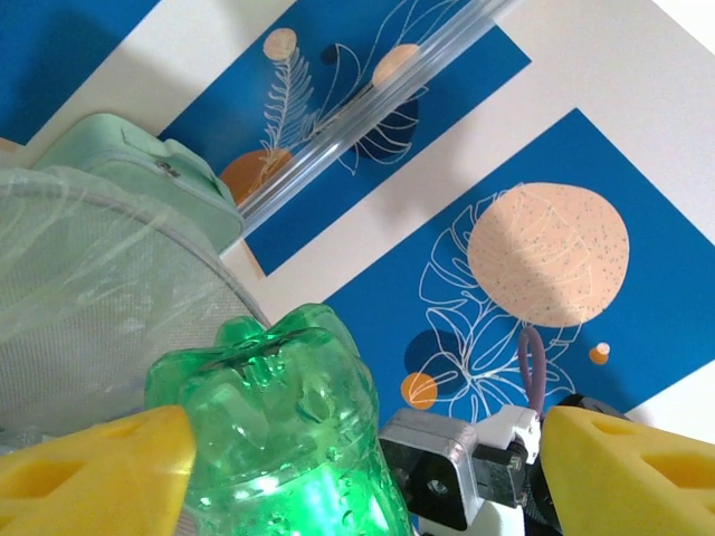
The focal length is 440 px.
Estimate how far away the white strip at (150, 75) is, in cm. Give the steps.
Physical size ≈ 11.6 cm
Opposite edges: (120, 44), (183, 109)
Size in the image = √((183 − 120)² + (109 − 44)²) = 91 px
Depth = focal length × physical size / size in the image = 440 × 11.6 / 91 = 56.1 cm
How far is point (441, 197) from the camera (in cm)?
76.5
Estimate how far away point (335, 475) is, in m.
0.10
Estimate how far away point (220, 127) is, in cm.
67.1
